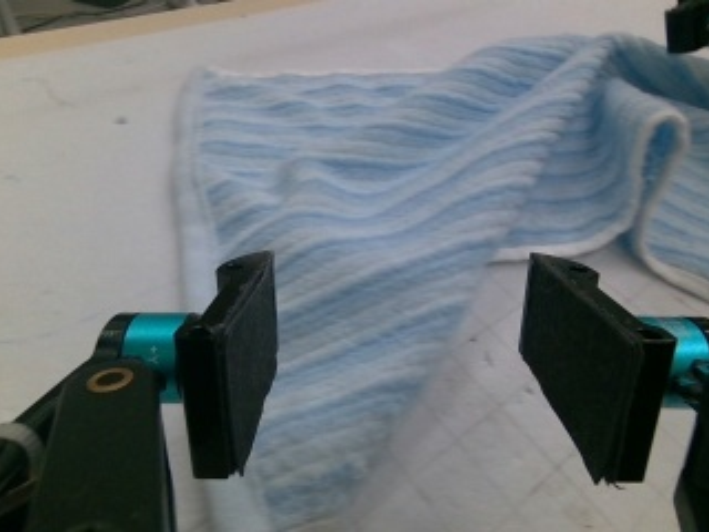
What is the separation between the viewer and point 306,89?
0.920 ft

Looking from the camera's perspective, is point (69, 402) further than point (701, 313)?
No

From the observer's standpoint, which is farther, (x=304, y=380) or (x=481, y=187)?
(x=481, y=187)

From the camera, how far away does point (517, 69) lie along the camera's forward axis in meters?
0.260

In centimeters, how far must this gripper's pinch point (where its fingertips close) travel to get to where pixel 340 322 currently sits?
6.3

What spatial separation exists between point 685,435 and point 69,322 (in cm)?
20.5

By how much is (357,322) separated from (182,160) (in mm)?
120

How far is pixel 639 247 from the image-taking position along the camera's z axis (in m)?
0.212

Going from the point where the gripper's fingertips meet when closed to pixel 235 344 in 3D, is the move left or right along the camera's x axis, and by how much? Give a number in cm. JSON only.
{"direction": "left", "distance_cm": 2.9}

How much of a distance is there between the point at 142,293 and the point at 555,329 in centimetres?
14.0

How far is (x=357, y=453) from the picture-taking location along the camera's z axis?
0.141 m

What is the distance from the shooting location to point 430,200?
213 mm

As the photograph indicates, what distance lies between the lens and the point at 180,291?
0.174 m

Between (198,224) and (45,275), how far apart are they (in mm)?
58

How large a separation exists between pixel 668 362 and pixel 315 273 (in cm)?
13.2

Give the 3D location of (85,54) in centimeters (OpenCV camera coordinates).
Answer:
(-16.1, -12.7, 28.4)

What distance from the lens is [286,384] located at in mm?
154

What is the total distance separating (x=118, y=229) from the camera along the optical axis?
0.192 metres

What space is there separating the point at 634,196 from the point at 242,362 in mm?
206

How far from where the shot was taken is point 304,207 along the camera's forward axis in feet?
0.678

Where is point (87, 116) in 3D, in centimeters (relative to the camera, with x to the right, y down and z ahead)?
(-13.6, -7.6, 24.2)

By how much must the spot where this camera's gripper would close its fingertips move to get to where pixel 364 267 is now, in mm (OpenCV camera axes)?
(-6, -6, 77)

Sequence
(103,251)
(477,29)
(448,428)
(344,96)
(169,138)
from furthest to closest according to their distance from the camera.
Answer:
(477,29) → (344,96) → (169,138) → (103,251) → (448,428)

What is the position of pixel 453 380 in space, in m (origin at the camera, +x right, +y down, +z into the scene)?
(0.033, 0.038, 0.160)

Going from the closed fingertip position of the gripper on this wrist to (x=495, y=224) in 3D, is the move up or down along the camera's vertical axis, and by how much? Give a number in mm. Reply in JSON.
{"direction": "up", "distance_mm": 23}

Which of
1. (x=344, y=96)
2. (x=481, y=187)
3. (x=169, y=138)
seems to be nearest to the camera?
(x=481, y=187)
